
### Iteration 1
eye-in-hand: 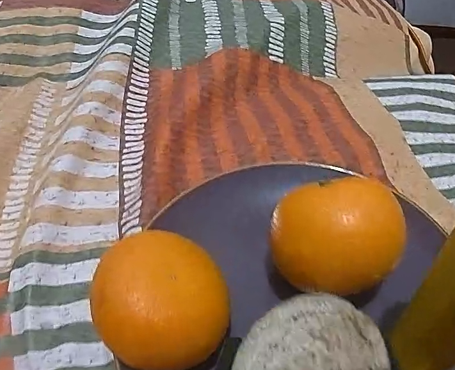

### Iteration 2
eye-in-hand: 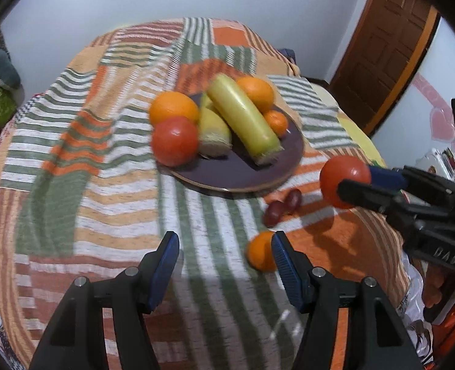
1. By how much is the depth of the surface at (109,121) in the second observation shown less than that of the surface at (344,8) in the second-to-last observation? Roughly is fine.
8 inches
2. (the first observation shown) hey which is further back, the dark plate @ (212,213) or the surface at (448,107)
the surface at (448,107)
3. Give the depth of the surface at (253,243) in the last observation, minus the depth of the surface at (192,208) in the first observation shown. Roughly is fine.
-3 inches
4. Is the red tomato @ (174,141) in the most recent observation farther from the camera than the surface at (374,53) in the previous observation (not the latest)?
nope
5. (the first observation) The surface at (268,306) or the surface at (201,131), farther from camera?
the surface at (201,131)
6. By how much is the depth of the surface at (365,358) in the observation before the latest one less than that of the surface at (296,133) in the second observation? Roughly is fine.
6 inches
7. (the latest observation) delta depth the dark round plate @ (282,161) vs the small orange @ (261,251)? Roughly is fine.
3 inches
